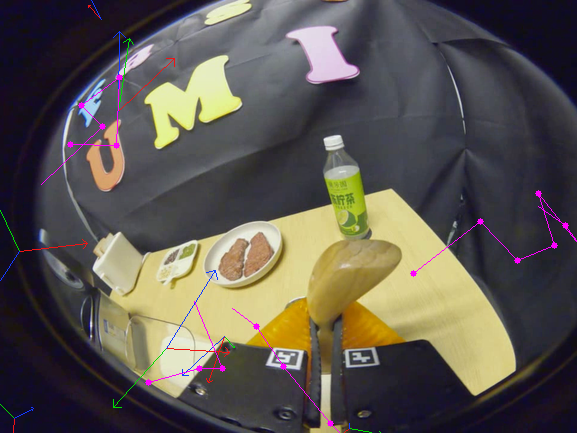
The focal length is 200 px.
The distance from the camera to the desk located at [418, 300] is 196mm.
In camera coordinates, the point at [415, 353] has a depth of 48mm.
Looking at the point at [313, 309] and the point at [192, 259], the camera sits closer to the point at [313, 309].
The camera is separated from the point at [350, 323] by 93mm.
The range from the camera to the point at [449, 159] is 499mm.
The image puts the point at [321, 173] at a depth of 609mm.
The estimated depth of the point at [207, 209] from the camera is 667mm.
